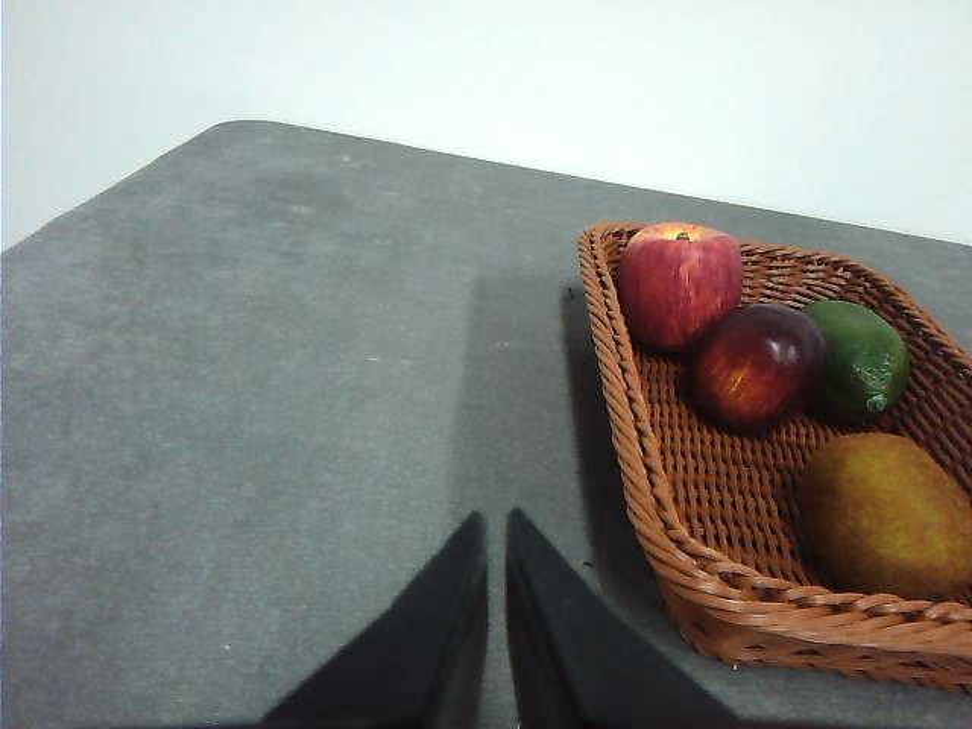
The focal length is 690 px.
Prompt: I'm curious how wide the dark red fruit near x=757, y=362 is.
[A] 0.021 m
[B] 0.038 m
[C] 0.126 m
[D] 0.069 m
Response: D

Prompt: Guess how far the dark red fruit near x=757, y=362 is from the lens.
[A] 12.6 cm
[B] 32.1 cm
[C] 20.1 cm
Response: B

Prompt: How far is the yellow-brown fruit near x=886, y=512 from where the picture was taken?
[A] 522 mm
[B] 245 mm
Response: B

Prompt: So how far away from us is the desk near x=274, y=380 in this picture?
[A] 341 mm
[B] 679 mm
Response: A

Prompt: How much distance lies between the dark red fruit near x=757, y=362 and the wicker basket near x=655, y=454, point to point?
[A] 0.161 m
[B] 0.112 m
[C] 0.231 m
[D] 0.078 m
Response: B

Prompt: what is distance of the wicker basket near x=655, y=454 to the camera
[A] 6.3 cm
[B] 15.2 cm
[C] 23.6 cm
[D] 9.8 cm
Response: C

